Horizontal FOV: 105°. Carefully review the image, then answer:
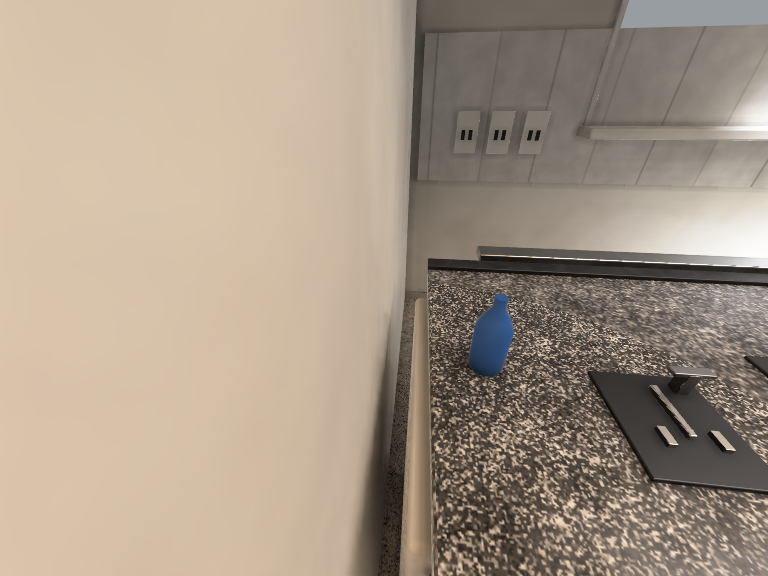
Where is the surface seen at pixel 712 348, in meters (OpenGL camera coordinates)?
(0.638, -0.117, -0.577)

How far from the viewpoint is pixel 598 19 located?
4.563ft

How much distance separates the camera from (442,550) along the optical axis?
322mm

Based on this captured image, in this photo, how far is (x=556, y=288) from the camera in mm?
760

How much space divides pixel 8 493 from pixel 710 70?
7.843ft

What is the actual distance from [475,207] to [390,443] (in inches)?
57.64

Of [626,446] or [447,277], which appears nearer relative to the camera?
[626,446]

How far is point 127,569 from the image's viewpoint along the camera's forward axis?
0.068 metres

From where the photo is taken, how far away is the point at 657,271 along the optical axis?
807mm

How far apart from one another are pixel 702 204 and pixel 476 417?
228.8 cm

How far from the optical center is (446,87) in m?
1.580

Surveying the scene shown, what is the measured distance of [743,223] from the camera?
5.877ft

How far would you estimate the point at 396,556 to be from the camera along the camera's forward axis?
102.5 cm

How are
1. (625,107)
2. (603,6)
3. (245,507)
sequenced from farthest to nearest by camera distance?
1. (625,107)
2. (603,6)
3. (245,507)

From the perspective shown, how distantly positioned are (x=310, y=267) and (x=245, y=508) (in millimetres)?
117

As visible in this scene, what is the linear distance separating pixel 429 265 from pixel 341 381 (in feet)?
1.997

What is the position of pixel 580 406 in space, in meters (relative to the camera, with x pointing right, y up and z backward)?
(0.311, -0.188, -0.470)

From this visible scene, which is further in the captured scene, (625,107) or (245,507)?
(625,107)

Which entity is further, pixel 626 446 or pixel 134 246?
pixel 626 446

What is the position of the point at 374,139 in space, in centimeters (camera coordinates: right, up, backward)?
(-1.2, 19.5, -39.0)

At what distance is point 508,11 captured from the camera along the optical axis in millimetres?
1411

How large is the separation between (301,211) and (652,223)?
7.993 ft

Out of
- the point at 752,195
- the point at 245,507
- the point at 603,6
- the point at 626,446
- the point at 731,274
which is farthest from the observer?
the point at 752,195
